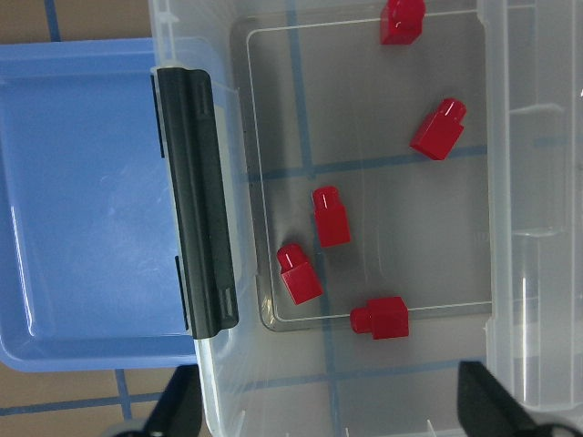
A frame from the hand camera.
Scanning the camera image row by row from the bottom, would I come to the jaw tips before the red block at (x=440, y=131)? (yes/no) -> Yes
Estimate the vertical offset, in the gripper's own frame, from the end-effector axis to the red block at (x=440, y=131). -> Up 11.3 cm
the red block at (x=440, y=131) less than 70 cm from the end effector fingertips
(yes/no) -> Yes
